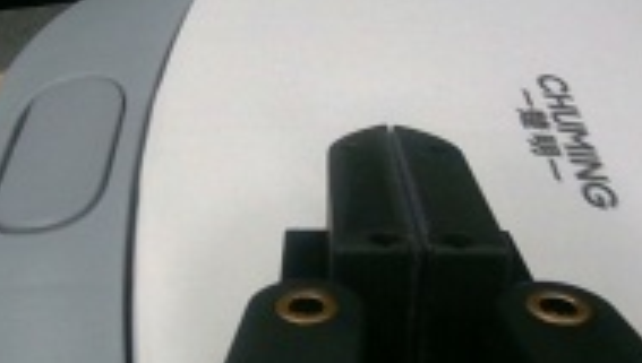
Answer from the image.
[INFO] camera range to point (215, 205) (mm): 124
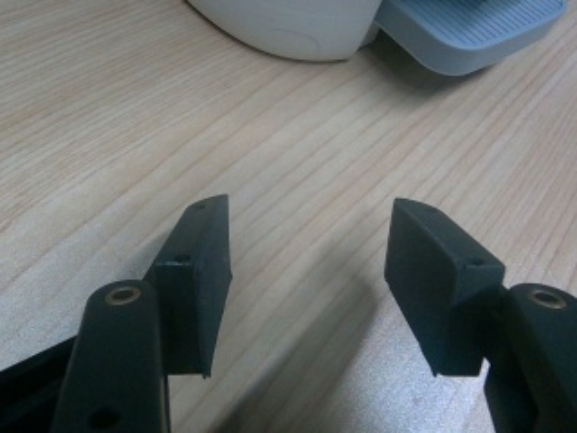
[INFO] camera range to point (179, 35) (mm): 147
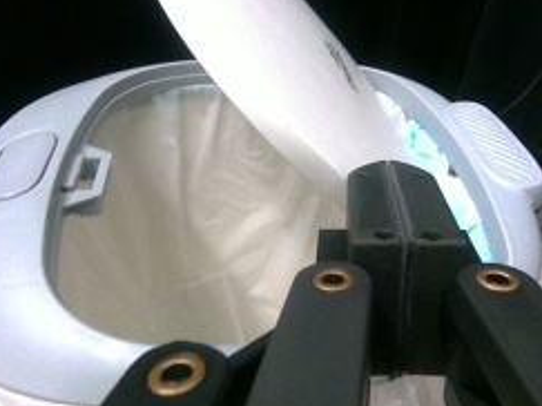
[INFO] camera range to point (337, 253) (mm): 89
